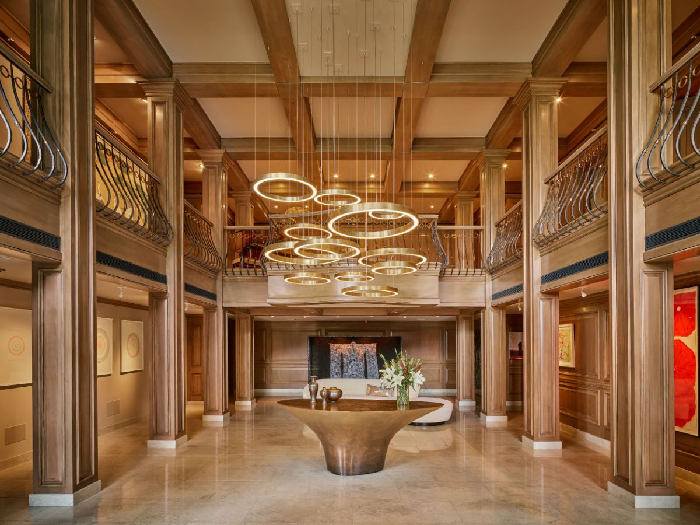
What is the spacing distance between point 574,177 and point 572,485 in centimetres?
385

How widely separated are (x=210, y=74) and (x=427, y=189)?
767 centimetres

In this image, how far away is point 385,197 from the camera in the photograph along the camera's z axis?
14406 mm

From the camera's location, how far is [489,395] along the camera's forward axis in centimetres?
1061

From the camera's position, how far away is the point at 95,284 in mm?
5566

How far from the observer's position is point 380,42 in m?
7.52

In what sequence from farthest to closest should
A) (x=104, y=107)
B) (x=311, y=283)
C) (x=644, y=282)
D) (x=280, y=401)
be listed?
(x=104, y=107), (x=311, y=283), (x=280, y=401), (x=644, y=282)

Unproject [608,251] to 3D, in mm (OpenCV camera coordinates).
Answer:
(2727, -120, 5656)

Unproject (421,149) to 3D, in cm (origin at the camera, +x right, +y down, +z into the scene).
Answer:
(150, -238, 1126)

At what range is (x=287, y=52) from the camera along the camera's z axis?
7461 mm

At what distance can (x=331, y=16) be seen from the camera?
273 inches

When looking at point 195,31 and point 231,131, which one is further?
point 231,131

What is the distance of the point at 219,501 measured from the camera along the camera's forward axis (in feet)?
17.9

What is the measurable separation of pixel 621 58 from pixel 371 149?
6.33 meters

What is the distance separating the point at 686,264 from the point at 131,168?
6699mm

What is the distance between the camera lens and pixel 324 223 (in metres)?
12.1

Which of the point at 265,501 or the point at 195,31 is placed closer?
the point at 265,501

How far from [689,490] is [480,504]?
239cm

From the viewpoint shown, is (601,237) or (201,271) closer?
(601,237)

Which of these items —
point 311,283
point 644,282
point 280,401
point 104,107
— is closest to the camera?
point 644,282

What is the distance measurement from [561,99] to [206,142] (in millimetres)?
6656

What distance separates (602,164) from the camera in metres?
6.18

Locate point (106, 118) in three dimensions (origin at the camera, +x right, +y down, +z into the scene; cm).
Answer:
(-439, -259, 966)
